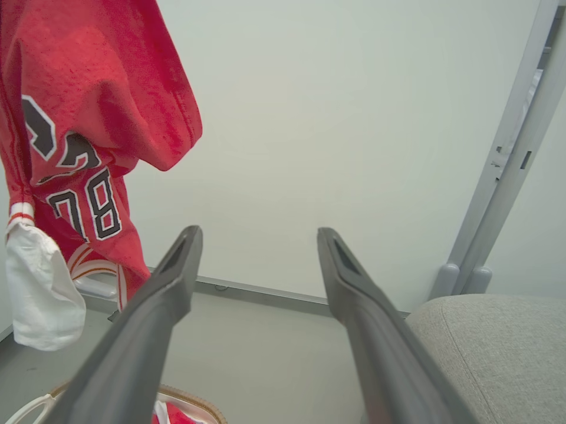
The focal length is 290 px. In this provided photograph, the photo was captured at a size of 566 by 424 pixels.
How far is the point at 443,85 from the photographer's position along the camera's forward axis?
1.808 feet

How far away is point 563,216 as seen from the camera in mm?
619

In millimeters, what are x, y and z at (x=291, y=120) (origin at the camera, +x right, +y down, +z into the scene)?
(17, -188, 601)

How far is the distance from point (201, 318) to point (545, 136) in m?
0.844

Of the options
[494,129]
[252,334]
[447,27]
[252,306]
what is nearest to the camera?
[447,27]

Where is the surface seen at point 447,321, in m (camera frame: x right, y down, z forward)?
(0.210, 0.141, 0.392)

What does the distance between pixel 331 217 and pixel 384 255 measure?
0.155 m

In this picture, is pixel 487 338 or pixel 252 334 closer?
pixel 487 338

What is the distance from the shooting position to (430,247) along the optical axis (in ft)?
2.234

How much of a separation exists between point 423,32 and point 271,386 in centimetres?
73.9

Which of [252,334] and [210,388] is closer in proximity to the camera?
[210,388]

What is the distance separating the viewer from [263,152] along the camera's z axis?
63.5 centimetres

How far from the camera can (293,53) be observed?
54.2 cm

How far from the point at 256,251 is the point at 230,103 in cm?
36.3

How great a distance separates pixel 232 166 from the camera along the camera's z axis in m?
0.656

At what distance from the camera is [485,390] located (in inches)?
11.83

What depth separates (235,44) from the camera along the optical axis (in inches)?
21.32

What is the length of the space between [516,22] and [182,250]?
67.1 centimetres

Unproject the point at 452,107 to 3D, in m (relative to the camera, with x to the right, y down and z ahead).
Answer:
(0.312, -0.194, 0.565)

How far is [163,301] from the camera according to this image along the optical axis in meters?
0.075

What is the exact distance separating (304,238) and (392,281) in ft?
0.769

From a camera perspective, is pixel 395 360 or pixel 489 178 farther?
pixel 489 178

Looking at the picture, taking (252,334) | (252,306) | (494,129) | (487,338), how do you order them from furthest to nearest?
1. (252,306)
2. (252,334)
3. (494,129)
4. (487,338)
